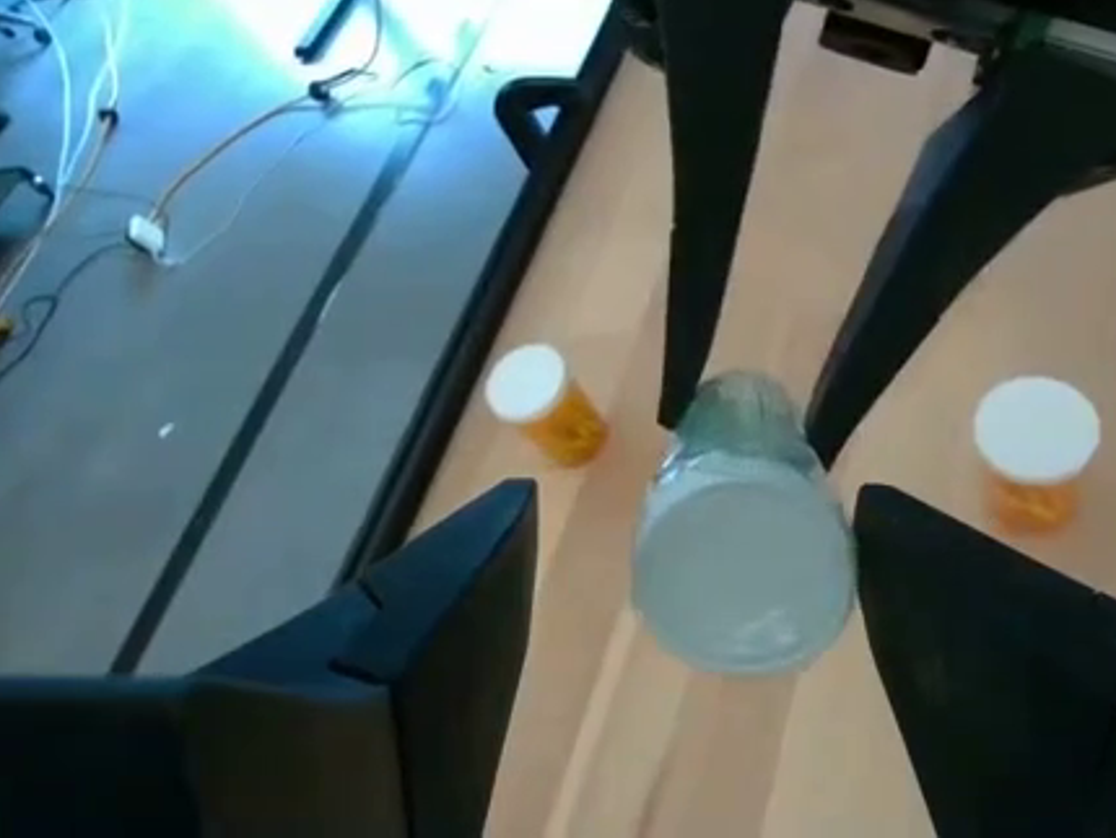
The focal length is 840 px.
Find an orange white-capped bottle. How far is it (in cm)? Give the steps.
Pixel: (530, 393)
Edge pixels: (507, 353), (578, 462)
Span in the image = sqrt((578 - 507)^2 + (462 - 353)^2) = 130 px
Real span ≈ 7.4 cm
Distance from the camera = focal length * real span / span in the image = 840 * 7.4 / 130 = 47.8 cm
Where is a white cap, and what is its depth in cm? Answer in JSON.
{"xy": [1039, 419], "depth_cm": 33.0}
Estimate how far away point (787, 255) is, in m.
0.502
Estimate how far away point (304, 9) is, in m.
3.027
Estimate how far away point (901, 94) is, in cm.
53.5
